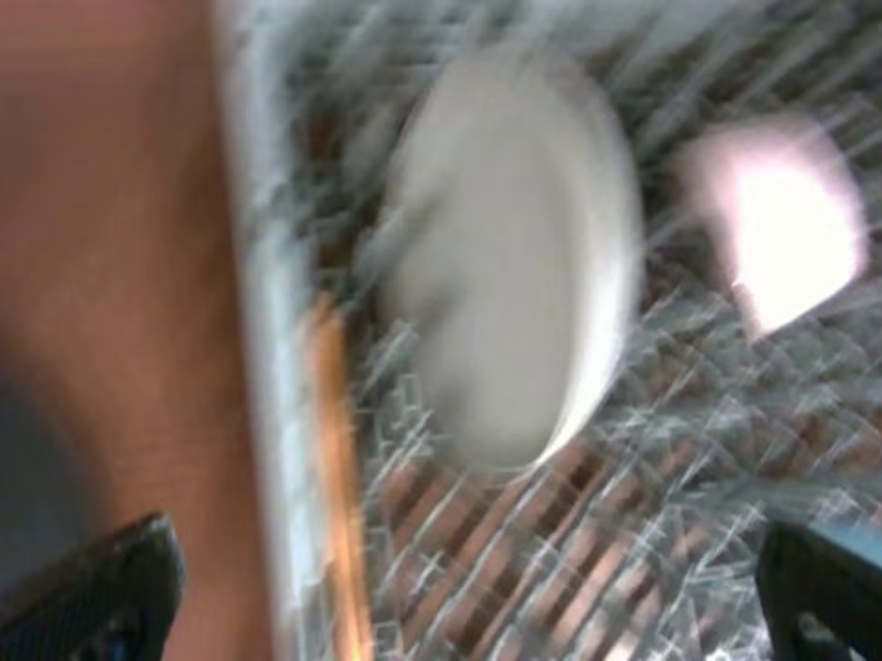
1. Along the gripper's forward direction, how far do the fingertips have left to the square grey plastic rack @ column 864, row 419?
25.8 centimeters
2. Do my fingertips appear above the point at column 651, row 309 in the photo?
no
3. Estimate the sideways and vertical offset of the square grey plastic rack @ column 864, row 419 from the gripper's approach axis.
26.2 centimeters to the right, then 14.4 centimeters down
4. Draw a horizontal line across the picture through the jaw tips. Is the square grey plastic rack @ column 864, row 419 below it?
no
